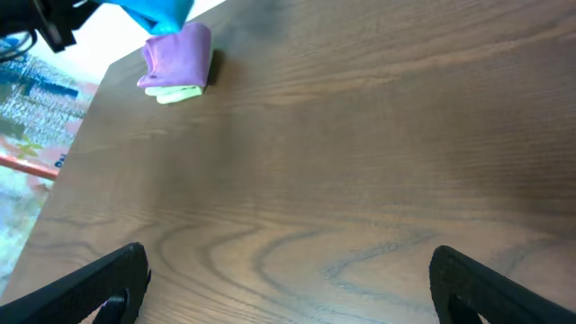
farther target (the surface at (165, 98), the surface at (549, 268)):
the surface at (165, 98)
depth at the surface at (247, 49):
54.4 centimeters
distant one of the surface at (98, 204), the surface at (36, 78):
the surface at (36, 78)
which nearer the surface at (368, 289) vs the surface at (302, 130):
the surface at (368, 289)
range the surface at (368, 289) to the surface at (549, 268):
13.5 centimeters
3D distance between the surface at (98, 204) and the surface at (302, 130):
51.6 centimeters
